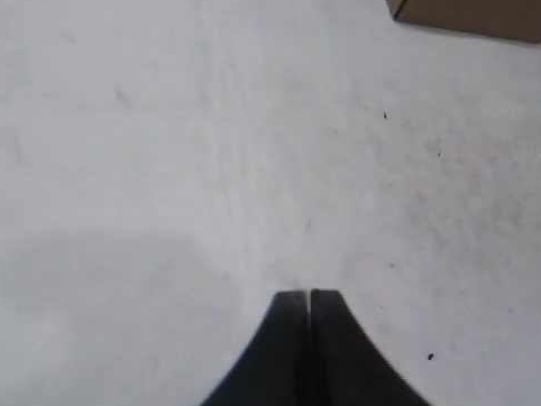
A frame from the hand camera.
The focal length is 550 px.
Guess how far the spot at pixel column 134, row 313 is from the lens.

Somewhere near 0.235 m.

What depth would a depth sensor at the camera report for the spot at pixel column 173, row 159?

Somewhere near 0.275 m.

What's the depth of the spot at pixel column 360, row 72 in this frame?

0.346 m.

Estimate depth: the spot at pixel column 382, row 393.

It's about 0.077 m away.

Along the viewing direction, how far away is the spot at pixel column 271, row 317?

0.102 m.

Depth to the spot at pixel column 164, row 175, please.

Depth: 0.270 m.

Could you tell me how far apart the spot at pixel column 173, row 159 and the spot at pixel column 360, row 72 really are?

Somewhere around 0.141 m.

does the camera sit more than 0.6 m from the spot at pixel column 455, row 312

No

